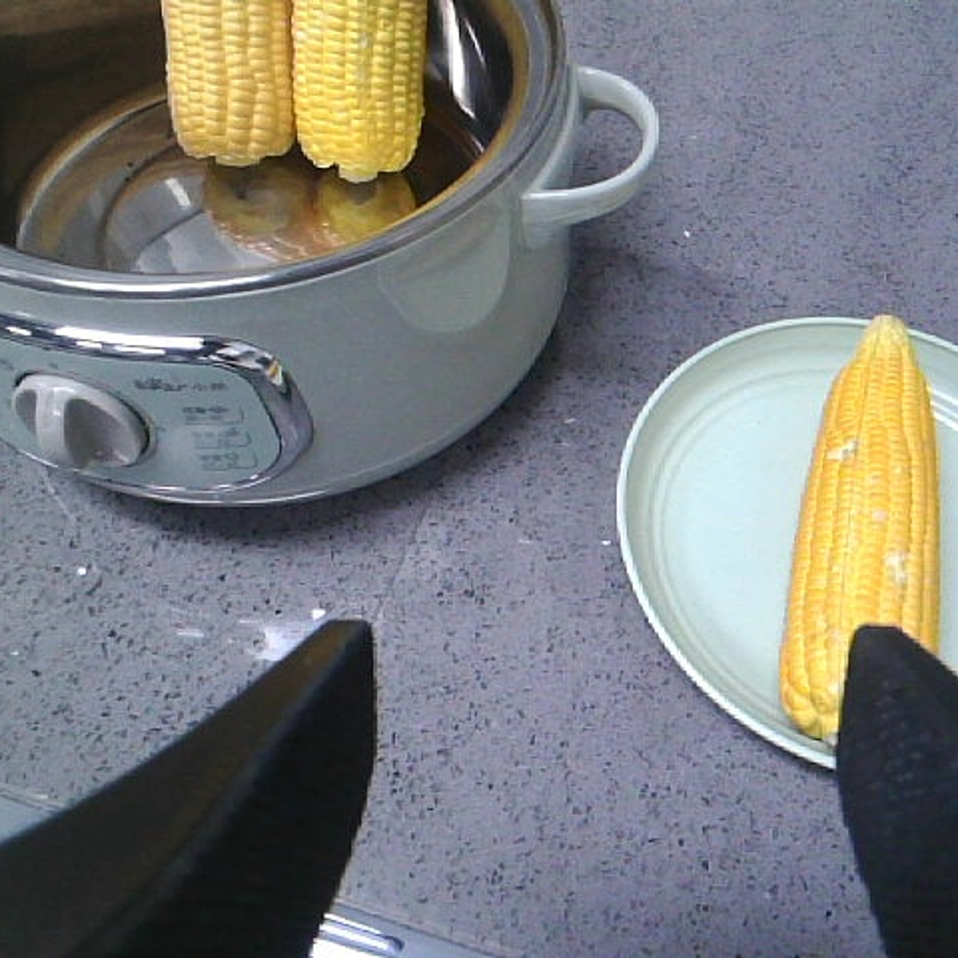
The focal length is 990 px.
1. Which way should the gripper move sideways to back away from the corn at (x=867, y=543), left or right, from the camera's view?
left
2. If I slice the image with a vertical cut through the gripper, which piece, left or right, would not contain the corn at (x=867, y=543)?
left
